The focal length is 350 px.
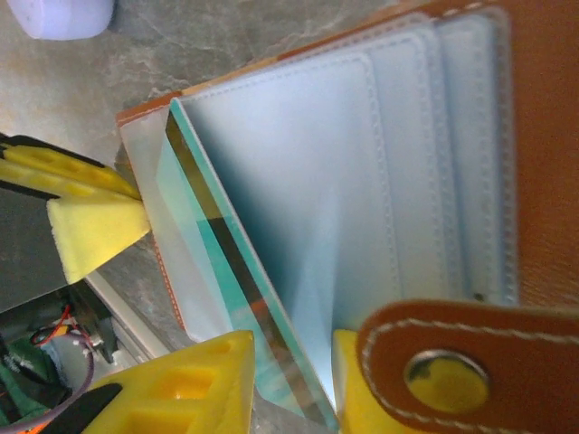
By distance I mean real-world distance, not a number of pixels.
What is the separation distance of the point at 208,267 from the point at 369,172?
0.071 m

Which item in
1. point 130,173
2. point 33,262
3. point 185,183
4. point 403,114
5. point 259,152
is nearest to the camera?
point 403,114

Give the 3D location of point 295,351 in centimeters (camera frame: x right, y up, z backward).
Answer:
(0.1, -3.6, -9.2)

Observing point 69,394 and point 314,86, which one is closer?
point 314,86

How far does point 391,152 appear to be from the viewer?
0.064m

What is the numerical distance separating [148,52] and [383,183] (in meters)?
0.097

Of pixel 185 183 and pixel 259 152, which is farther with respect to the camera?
pixel 185 183

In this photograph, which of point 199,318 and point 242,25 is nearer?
point 242,25

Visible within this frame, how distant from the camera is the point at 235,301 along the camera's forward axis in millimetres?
110

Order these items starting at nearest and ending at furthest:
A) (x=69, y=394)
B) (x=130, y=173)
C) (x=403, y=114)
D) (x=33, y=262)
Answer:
(x=403, y=114)
(x=33, y=262)
(x=130, y=173)
(x=69, y=394)

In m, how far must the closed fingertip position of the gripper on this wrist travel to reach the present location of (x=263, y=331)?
0.012

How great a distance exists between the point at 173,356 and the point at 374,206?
52 millimetres

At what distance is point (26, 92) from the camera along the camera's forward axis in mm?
234

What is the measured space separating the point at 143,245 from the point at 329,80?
15.2cm

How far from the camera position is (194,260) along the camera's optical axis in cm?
12.7

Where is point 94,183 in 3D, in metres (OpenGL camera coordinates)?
(-0.086, 0.013, -0.153)

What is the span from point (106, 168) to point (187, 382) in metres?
0.135

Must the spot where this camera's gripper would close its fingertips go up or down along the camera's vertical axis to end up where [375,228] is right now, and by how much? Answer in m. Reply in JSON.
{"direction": "up", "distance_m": 0.032}

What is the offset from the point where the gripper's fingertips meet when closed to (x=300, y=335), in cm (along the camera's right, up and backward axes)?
(0.2, 0.0, -0.7)

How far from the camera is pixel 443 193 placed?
6.1 cm

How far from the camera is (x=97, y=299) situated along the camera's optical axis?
11.97 inches

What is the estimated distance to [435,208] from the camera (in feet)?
0.205

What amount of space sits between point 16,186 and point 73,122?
0.081 metres

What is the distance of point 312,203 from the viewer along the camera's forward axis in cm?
8.1

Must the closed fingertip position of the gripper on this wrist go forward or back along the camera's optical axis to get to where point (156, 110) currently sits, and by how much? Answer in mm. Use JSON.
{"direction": "forward", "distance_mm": 17}

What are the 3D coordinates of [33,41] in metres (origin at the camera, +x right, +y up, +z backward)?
(-0.142, 0.095, -0.192)

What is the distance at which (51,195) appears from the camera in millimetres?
129
